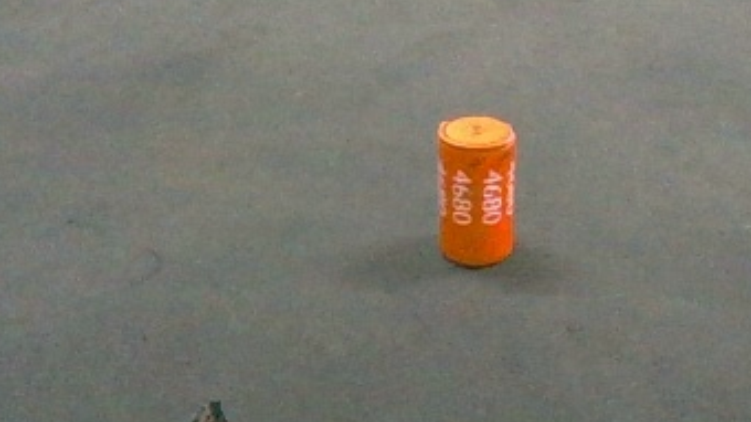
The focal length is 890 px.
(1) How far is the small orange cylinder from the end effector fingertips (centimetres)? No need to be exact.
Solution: 40 cm
